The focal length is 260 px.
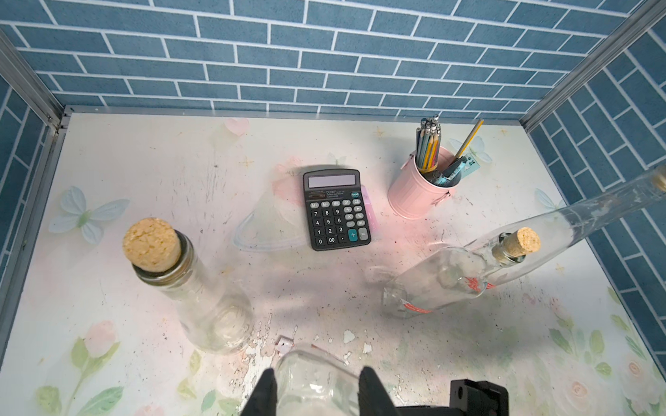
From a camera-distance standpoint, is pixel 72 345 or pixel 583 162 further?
pixel 583 162

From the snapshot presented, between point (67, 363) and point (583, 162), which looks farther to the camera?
point (583, 162)

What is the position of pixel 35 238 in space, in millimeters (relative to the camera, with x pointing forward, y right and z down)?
(403, -487, 45)

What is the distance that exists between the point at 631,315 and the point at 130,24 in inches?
44.51

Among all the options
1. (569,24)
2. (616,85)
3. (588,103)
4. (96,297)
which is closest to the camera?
(96,297)

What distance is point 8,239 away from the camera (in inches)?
16.05

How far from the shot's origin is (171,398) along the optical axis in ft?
1.14

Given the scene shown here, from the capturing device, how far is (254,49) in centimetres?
50.5

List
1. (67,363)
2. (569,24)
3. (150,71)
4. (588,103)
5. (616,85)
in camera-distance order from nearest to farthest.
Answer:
(67,363)
(150,71)
(569,24)
(616,85)
(588,103)

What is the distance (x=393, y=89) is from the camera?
25.32 inches

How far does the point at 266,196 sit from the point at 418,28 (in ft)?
1.38

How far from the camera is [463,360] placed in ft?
1.53

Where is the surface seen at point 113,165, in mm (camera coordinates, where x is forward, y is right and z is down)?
(476, -412, -74)

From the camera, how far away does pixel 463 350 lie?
1.557 ft

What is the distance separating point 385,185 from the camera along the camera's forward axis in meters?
0.60

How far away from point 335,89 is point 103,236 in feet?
1.72

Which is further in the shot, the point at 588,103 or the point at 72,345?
the point at 588,103

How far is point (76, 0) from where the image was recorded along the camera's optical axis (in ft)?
1.25

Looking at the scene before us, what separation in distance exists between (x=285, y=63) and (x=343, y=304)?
0.45 m

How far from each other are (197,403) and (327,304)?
229 mm

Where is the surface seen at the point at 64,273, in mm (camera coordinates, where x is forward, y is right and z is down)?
(382, -417, 94)

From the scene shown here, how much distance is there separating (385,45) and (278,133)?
27.4 cm

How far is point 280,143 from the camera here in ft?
1.91
